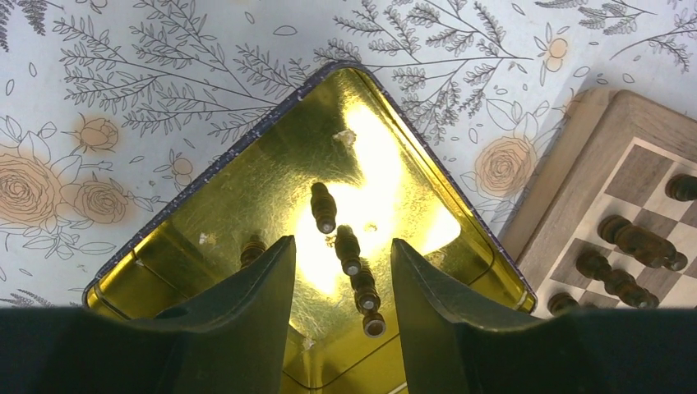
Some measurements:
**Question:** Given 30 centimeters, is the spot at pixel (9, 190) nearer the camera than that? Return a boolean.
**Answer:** True

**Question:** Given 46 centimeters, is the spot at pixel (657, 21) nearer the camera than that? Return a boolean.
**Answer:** True

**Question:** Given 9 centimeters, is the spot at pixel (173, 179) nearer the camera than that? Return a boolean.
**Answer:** False

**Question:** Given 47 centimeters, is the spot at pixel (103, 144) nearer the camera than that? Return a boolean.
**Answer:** True

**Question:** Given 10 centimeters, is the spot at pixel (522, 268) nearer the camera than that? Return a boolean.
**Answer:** False

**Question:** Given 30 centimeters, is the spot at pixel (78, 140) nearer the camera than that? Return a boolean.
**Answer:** True

